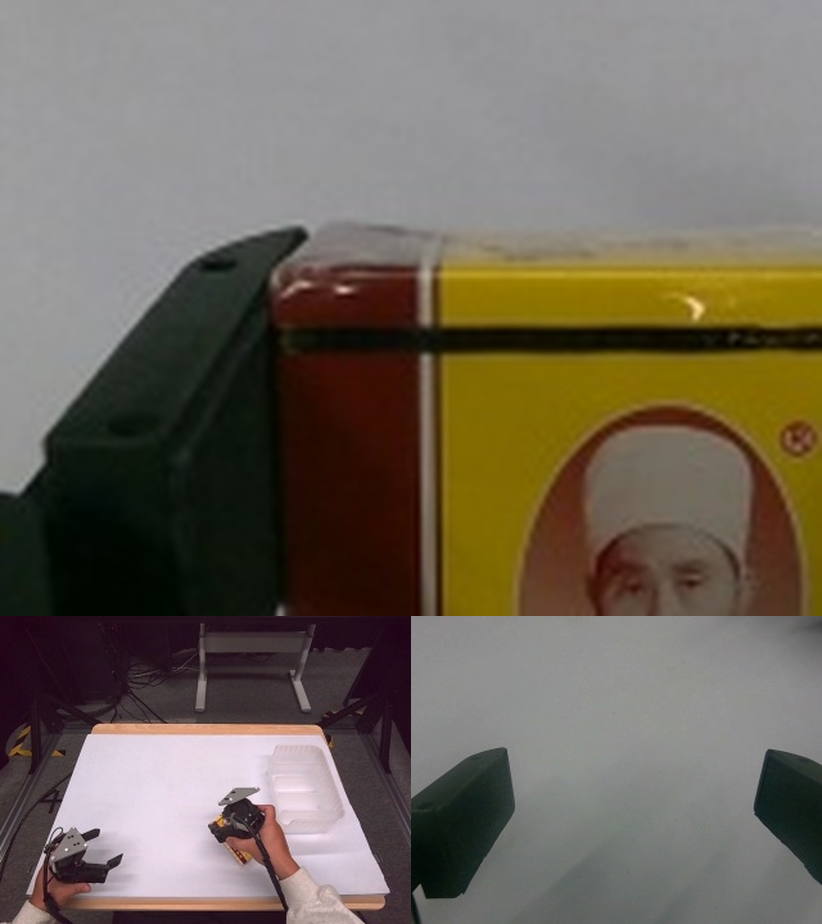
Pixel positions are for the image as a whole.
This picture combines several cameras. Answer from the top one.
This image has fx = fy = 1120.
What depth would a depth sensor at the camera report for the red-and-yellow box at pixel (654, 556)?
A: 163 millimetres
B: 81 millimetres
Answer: B
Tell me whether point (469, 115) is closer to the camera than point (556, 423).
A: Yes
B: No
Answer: B
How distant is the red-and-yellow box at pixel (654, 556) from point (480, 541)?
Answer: 13 millimetres
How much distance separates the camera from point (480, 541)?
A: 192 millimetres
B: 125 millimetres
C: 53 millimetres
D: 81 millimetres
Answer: D
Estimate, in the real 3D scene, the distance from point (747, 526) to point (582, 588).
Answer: 13 millimetres
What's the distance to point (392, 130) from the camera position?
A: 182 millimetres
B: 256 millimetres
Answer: A
